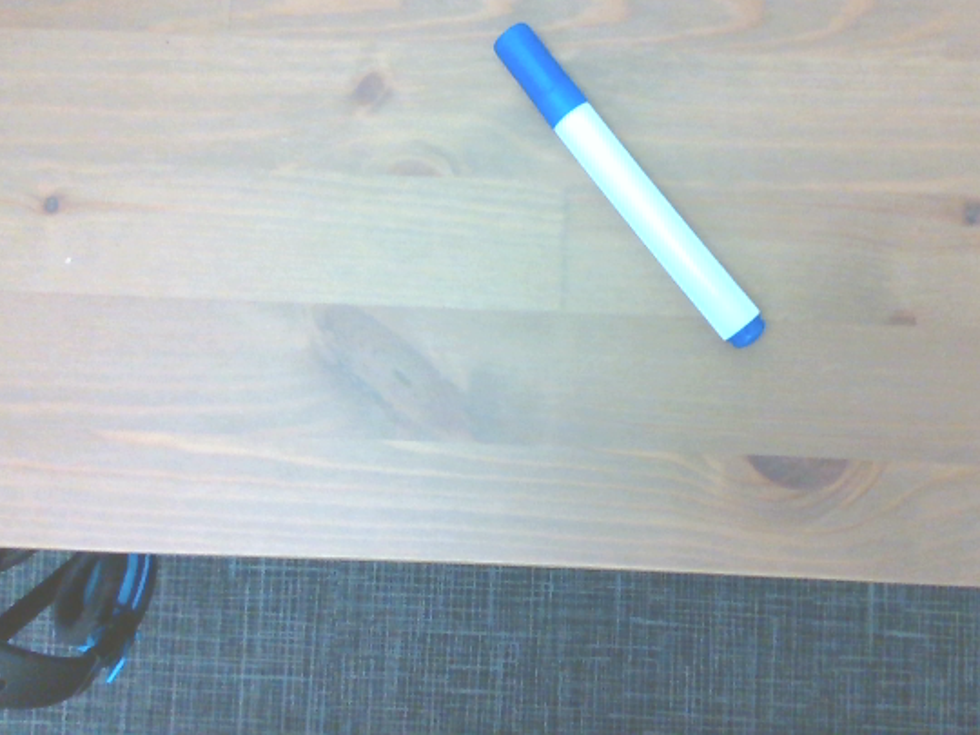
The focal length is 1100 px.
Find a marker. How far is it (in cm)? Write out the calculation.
Position in the image: (627, 186)
Endpoints: (504, 33), (754, 342)
Span in the image = √((754 - 504)² + (342 - 33)²) = 397 px
Physical span ≈ 13.4 cm
Distance = focal length × physical span / span in the image = 1100 × 13.4 / 397 = 37.1 cm
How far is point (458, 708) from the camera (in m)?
1.03
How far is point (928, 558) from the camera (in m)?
0.38
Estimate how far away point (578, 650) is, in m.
1.03
